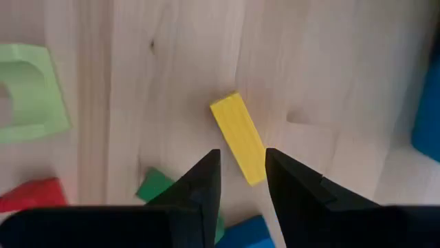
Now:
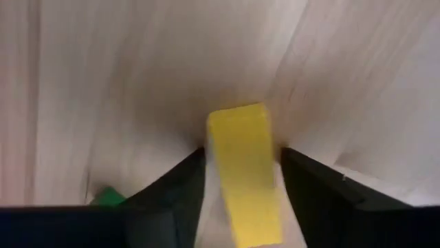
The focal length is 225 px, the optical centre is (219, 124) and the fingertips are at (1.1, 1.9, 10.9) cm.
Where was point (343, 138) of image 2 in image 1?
[286, 102]
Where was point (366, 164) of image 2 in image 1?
[306, 115]
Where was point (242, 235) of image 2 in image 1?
[248, 175]
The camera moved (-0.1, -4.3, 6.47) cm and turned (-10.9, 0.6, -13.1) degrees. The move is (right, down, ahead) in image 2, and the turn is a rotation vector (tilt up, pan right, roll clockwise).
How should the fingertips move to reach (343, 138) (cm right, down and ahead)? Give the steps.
In image 1: (286, 102)
Lens distortion: small
With the camera's turn undone = (286, 102) rotated by (10.9, -0.6, 13.1) degrees = (294, 74)
Parallax in y = 74 − 138 = -64 px
Pixels from centre = 74 − 124 = -50 px
Depth = (focal length × move down − pixels from centre × move ahead) ÷ parallax = (225 × (-4.3) − (-50) × 6.47) ÷ (-64) = (-967.5 − (-323.5)) ÷ (-64) = -644 ÷ (-64) = 10.1 cm
Right of the camera = (x − centre x) × depth ÷ focal length = (343 − 219) × 10.1 ÷ 225 = 5.6 cm
Down from the camera = (y − centre y) × depth ÷ focal length = (138 − 124) × 10.1 ÷ 225 = 0.6 cm
From the fingertips = (right, down, depth) − fingertips = (5.6, 0.6, 10.1) − (1.1, 1.9, 10.9) = (4.5, -1.3, -0.8) cm
Between the fingers? maybe
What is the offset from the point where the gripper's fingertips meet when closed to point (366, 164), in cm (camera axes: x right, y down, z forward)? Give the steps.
In image 1: (306, 115)
Lens distortion: small
With the camera's turn undone = (306, 115) rotated by (10.9, -0.6, 13.1) degrees = (309, 92)
Parallax in y = 92 − 164 = -72 px
Pixels from centre = 92 − 124 = -32 px
Depth = (focal length × move down − pixels from centre × move ahead) ÷ parallax = (225 × (-4.3) − (-32) × 6.47) ÷ (-72) = (-967.5 − (-207.04)) ÷ (-72) = -760.46 ÷ (-72) = 10.6 cm
Right of the camera = (x − centre x) × depth ÷ focal length = (366 − 219) × 10.6 ÷ 225 = 6.9 cm
Down from the camera = (y − centre y) × depth ÷ focal length = (164 − 124) × 10.6 ÷ 225 = 1.9 cm
From the fingertips = (right, down, depth) − fingertips = (6.9, 1.9, 10.6) − (1.1, 1.9, 10.9) = (5.8, 0.0, -0.3) cm
Between the fingers? no
